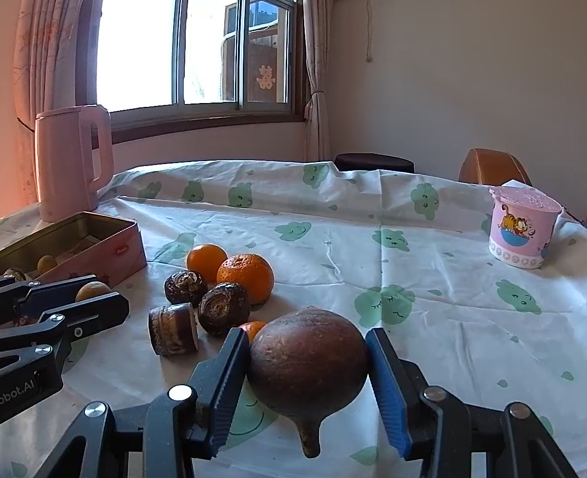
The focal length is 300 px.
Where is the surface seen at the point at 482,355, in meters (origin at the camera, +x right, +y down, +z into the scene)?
(0.136, 0.082, 0.172)

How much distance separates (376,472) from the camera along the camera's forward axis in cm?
10.5

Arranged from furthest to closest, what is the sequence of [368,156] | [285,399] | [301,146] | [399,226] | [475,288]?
1. [301,146]
2. [368,156]
3. [399,226]
4. [475,288]
5. [285,399]

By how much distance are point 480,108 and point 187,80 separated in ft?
6.825

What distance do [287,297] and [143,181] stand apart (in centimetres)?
42.7

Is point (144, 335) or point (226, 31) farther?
point (226, 31)

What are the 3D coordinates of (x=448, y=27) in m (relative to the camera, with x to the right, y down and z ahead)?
(1.208, -1.721, 1.712)

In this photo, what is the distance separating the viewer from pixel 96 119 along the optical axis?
0.431 metres

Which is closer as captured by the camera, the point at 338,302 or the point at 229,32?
the point at 338,302

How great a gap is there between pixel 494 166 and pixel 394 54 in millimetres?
1525

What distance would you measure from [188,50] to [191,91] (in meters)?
0.260

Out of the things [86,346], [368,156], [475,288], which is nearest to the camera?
[86,346]

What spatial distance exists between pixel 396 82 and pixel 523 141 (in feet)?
3.752

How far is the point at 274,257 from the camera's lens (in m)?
0.310

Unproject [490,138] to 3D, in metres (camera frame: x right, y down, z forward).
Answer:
(1.518, -0.808, 1.876)

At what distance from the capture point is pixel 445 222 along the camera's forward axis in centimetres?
39.1

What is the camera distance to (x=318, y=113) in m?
2.267

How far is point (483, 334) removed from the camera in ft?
0.635

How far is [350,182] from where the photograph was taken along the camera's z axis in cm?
44.1

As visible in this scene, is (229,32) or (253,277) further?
(229,32)

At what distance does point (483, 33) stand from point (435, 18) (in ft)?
1.358

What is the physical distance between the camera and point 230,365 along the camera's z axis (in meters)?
0.087

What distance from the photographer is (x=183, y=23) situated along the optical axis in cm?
125.9
